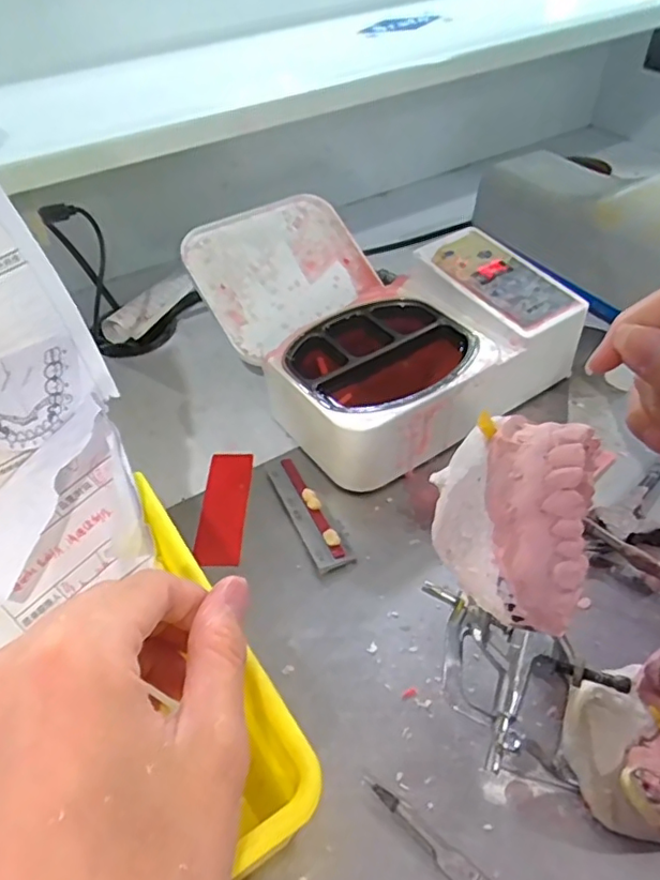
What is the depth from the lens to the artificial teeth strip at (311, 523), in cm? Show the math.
Edge pixels: (282, 459), (339, 568)
Physical span across the view ≈ 7.0 cm
Apparent span = √((339 − 282)² + (568 − 459)²) = 123 px
Focal length ≈ 600 px
Distance = focal length × physical span ÷ apparent span = 600 × 7.0 ÷ 123 = 34.1 cm
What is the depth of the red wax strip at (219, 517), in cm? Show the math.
Edge pixels: (231, 453), (214, 566)
Physical span across the view ≈ 6.7 cm
Apparent span = √((231 − 214)² + (566 − 453)²) = 114 px
Distance = focal length × physical span ÷ apparent span = 600 × 6.7 ÷ 114 = 35.3 cm
